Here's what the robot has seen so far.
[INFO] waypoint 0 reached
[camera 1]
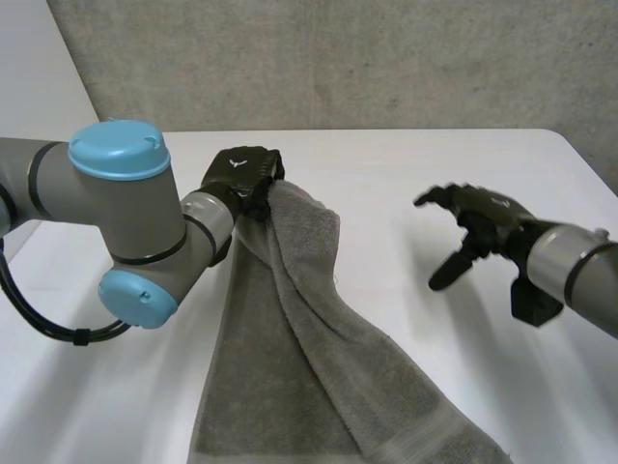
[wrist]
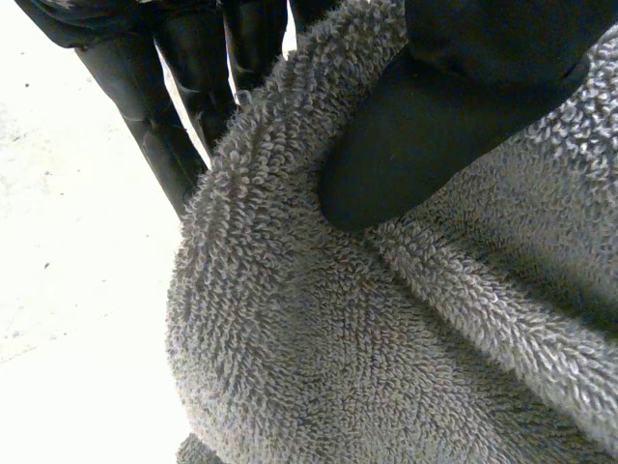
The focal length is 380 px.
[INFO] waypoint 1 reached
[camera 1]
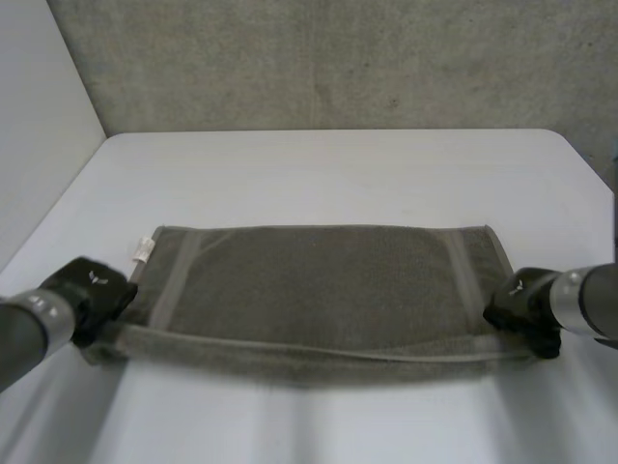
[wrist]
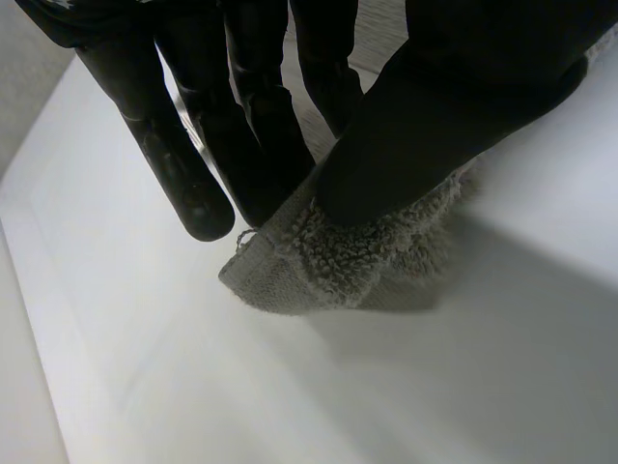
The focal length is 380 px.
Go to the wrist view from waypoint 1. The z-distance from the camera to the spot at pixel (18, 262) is 18.5 inches.
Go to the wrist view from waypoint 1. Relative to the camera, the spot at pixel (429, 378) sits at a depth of 6.4 inches.
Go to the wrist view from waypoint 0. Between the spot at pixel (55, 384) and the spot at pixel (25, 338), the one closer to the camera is the spot at pixel (55, 384).
